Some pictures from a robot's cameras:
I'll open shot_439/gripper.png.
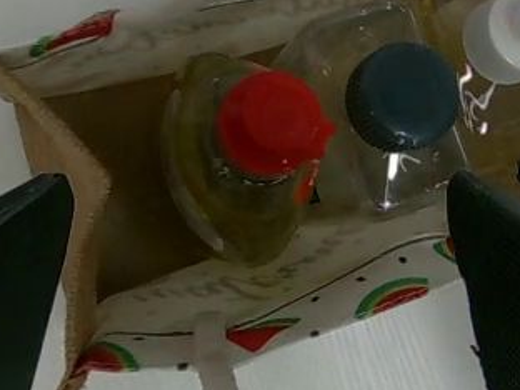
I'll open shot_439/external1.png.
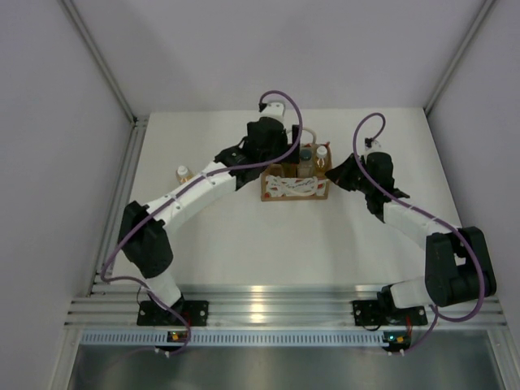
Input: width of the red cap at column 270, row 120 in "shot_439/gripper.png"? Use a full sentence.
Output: The real-world width of the red cap at column 270, row 120 in "shot_439/gripper.png" is close to 3.1 cm.
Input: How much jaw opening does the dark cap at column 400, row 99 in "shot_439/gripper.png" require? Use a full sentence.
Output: Edge to edge, the dark cap at column 400, row 99 in "shot_439/gripper.png" spans 3.6 cm.
